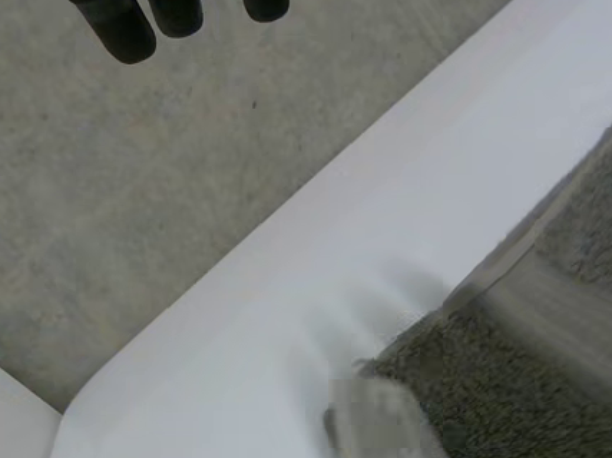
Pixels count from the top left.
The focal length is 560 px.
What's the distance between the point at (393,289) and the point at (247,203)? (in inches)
12.0 in
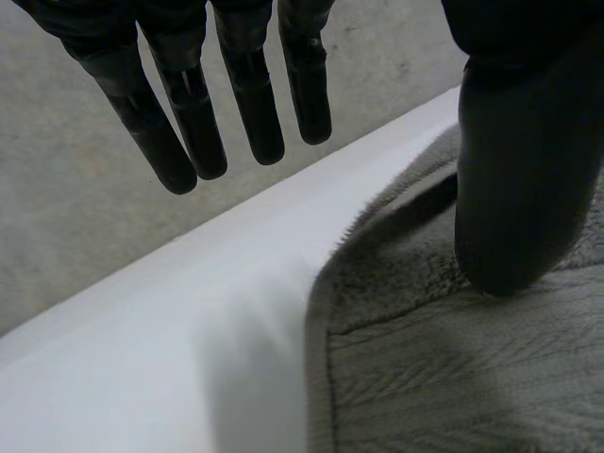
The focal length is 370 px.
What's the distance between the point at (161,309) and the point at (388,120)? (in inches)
19.6 in
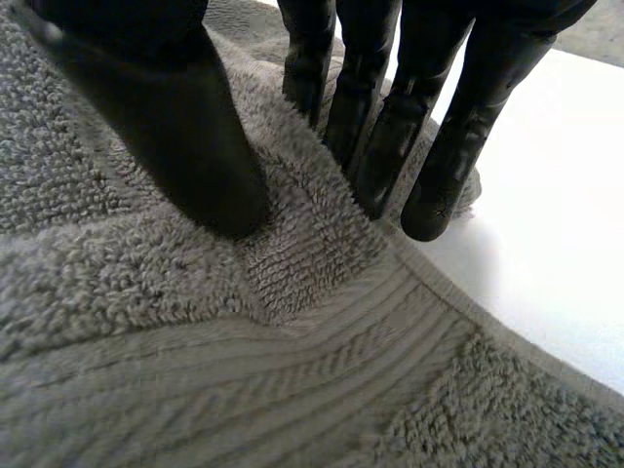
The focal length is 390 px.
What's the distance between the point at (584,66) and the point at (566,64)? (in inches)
0.8 in
